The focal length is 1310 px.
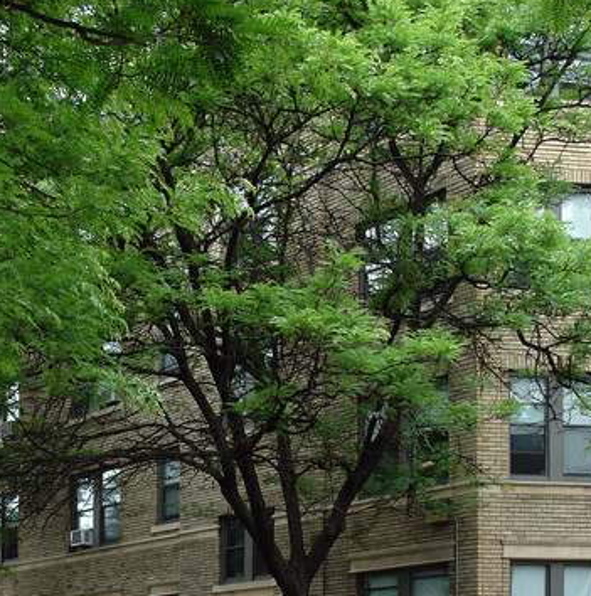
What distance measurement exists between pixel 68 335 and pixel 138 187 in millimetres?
1546

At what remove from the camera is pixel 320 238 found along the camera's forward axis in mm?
20842

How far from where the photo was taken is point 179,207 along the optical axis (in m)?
14.0

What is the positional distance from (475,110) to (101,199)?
7.75 meters

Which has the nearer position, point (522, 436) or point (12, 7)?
point (12, 7)

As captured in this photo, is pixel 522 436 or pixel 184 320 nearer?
pixel 184 320

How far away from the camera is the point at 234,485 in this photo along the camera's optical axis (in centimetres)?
1823

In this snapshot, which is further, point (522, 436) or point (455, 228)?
point (522, 436)

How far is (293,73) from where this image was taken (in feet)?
45.3

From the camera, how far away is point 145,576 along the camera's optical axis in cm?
2747

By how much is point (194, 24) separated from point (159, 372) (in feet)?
32.0

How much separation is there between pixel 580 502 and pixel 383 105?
8530mm

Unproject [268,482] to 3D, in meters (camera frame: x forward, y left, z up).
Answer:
(18.71, 0.39, -2.65)

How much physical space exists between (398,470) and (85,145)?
446 inches

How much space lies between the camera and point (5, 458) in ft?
61.2

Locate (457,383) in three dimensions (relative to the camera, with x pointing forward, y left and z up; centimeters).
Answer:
(2023, -248, -131)

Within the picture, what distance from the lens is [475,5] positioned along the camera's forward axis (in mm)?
16798

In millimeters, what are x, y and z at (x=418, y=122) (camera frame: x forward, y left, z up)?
(15691, -1449, 2080)

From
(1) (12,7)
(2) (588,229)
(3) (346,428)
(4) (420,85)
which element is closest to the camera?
(1) (12,7)

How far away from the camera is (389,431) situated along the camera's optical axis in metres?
17.7

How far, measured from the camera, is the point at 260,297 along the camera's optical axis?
15761 millimetres

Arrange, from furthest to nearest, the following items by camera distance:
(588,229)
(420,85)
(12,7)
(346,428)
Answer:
(588,229) > (346,428) > (420,85) > (12,7)

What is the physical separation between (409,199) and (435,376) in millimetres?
2471
